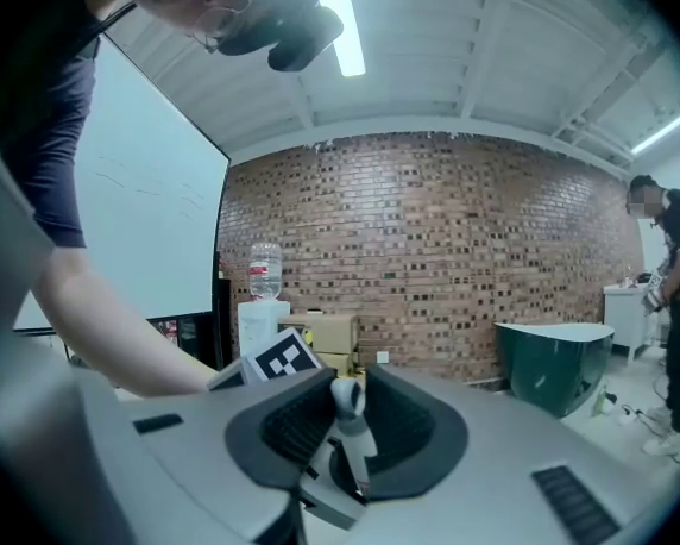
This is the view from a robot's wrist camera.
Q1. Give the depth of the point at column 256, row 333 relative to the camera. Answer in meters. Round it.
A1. ~1.2 m.

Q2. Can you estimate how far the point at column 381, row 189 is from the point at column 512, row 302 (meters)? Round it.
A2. ~1.5 m.

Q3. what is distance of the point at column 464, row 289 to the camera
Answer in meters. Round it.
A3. ~1.3 m.

